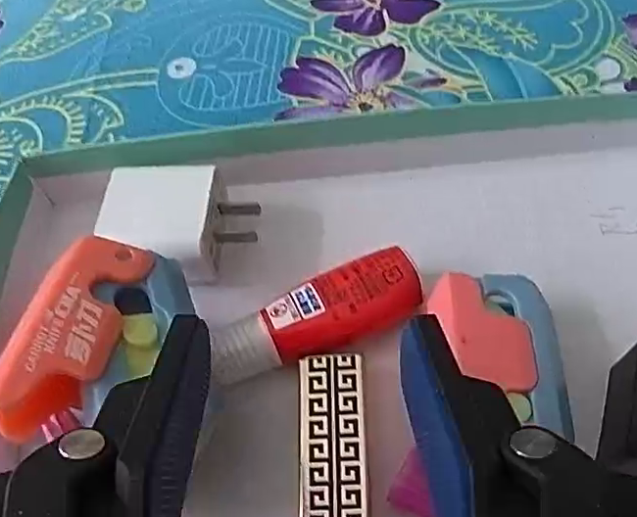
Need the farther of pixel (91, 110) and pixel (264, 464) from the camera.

Pixel (91, 110) lies farther out.

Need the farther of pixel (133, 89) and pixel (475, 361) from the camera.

Pixel (133, 89) lies farther out.

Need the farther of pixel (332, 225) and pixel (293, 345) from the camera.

Pixel (332, 225) lies farther out.

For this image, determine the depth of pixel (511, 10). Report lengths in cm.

Approximately 28.2 cm.

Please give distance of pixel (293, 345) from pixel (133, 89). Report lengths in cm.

Around 16.2 cm.

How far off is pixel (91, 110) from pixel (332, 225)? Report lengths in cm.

About 13.7 cm.

